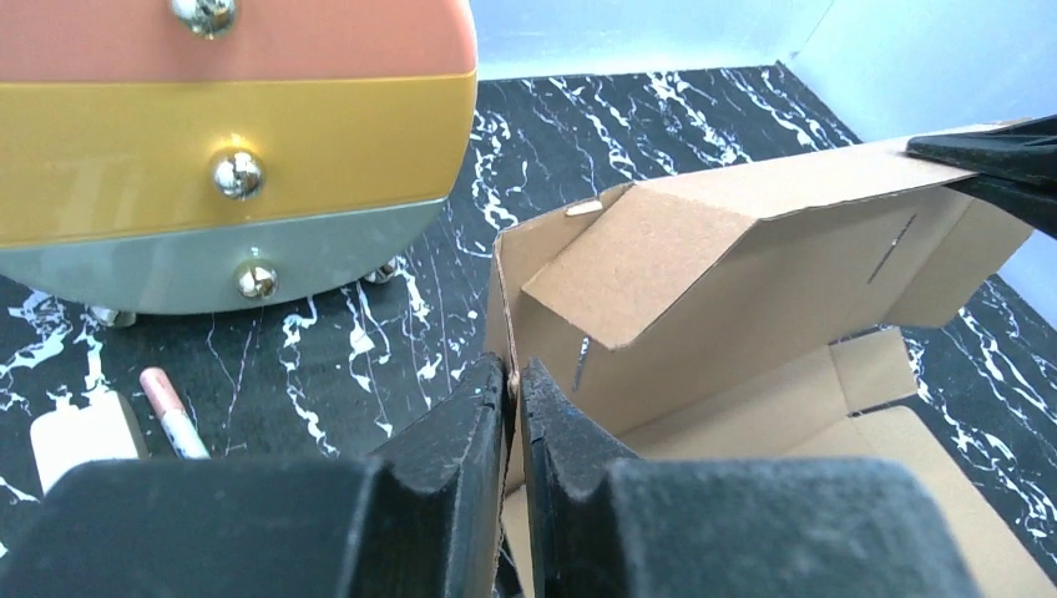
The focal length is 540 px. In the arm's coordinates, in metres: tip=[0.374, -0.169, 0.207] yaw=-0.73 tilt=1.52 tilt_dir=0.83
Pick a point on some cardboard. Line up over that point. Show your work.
Cardboard: at (684, 287)
Where the gripper would land: (422, 535)
Error right in the image ≈ 0.046 m
Error up in the image ≈ 0.021 m
Image right, in the arm's axes = (cos(yaw), sin(yaw)) = (cos(-0.73), sin(-0.73)) = (0.745, -0.667)
Image up, in the arm's axes = (-sin(yaw), cos(yaw)) = (0.667, 0.745)
Move = error right * image right + error up * image up = 0.046 * (0.745, -0.667) + 0.021 * (0.667, 0.745) = (0.048, -0.015) m
Goal = tip + move = (0.374, -0.169) + (0.048, -0.015) = (0.422, -0.184) m
Distance to move = sqrt(0.048^2 + (-0.015)^2) = 0.050 m
Lined up to begin with (within 0.02 m)? 0.050 >= 0.02, so no
